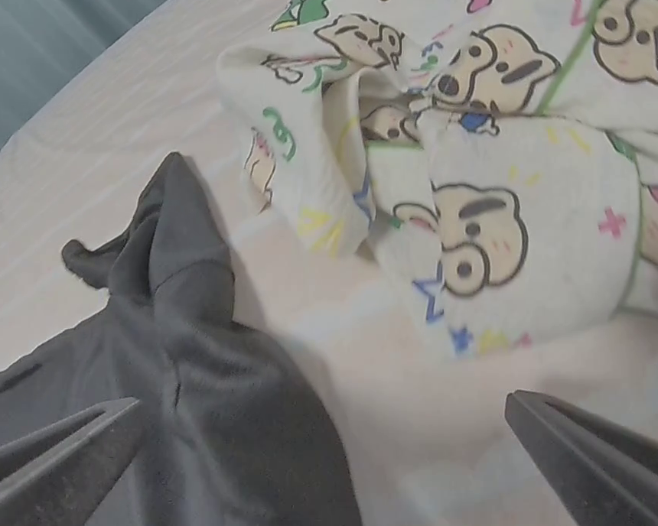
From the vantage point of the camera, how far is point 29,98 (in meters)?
1.267

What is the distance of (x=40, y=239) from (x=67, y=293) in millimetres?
162

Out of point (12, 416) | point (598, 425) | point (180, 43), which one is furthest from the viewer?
point (180, 43)

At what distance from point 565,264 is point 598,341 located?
36 mm

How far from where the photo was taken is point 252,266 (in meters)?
0.208

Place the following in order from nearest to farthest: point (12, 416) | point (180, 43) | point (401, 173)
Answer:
point (401, 173) → point (12, 416) → point (180, 43)

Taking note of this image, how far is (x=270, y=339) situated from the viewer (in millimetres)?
171

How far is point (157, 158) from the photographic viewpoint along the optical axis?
334 mm

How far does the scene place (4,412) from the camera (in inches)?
10.16

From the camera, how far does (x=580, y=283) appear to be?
0.100 m

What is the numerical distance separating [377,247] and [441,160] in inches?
1.92

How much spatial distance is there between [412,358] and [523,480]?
0.184 feet

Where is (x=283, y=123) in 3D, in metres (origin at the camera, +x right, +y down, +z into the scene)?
(-0.017, -0.052, 0.143)

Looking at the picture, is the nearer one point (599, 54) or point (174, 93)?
point (599, 54)

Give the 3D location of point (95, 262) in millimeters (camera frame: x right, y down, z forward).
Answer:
(-157, 3, 243)

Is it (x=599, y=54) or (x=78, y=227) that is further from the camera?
(x=78, y=227)

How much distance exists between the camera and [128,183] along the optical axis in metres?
0.340

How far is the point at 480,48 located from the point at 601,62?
0.044m

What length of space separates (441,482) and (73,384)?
0.227 metres

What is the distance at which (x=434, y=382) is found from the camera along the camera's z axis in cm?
13.7

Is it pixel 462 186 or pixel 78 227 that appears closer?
pixel 462 186

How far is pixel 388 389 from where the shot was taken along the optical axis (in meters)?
0.143

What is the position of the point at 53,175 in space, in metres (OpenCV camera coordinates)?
(-0.412, -0.120, 0.506)
